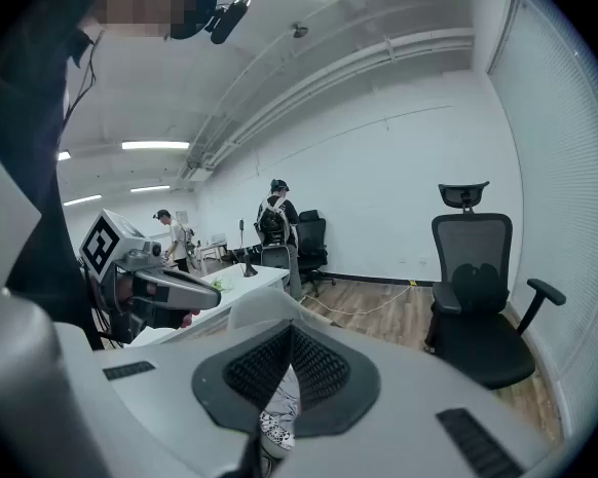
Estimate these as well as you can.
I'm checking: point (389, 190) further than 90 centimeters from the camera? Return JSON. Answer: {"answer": true}
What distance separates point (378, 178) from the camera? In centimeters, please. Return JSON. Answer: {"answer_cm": 176.3}
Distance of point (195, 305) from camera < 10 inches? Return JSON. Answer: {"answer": true}
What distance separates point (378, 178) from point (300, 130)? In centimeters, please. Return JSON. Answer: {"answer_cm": 146.3}
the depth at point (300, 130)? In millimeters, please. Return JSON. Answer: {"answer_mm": 2223}
